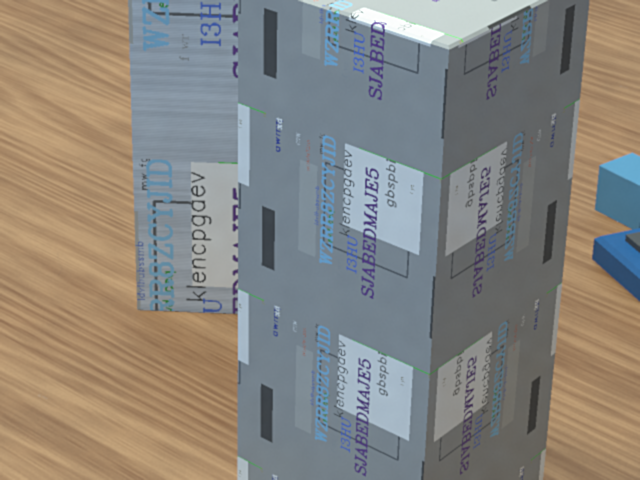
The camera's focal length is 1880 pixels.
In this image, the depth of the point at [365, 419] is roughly 575 millimeters.
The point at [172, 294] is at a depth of 765 millimeters.
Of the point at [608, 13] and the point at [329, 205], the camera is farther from the point at [608, 13].
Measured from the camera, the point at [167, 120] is 727 millimeters away.
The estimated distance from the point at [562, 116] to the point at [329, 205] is 76 millimeters.
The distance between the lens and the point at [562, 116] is 563 millimeters.
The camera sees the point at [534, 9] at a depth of 529 millimeters.
